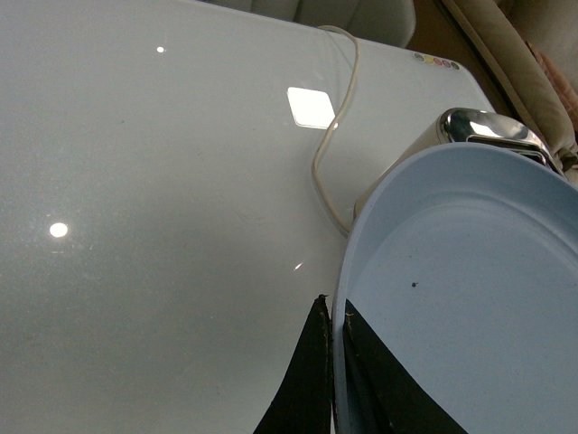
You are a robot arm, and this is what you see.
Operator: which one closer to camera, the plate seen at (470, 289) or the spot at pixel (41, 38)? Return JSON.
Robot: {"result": "plate seen at (470, 289)"}
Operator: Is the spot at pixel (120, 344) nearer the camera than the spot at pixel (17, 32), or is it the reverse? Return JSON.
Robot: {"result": "spot at pixel (120, 344)"}
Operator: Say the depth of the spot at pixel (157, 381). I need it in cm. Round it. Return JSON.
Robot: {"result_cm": 30}
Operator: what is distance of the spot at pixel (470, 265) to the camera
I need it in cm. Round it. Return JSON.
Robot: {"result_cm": 15}
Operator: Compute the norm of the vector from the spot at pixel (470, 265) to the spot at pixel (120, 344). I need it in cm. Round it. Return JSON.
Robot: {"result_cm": 28}
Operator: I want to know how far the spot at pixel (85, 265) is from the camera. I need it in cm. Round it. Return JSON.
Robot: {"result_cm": 32}
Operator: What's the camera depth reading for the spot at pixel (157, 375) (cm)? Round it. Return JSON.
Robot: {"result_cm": 30}
